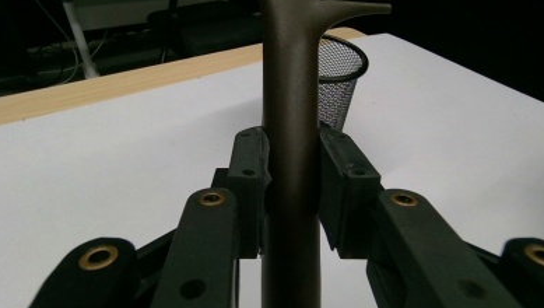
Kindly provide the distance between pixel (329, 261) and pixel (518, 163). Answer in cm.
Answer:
approximately 26.0 cm
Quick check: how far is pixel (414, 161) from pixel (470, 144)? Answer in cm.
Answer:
approximately 8.6 cm
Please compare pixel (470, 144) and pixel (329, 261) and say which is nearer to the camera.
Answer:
pixel (329, 261)
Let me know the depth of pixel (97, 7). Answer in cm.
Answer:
approximately 136.0 cm
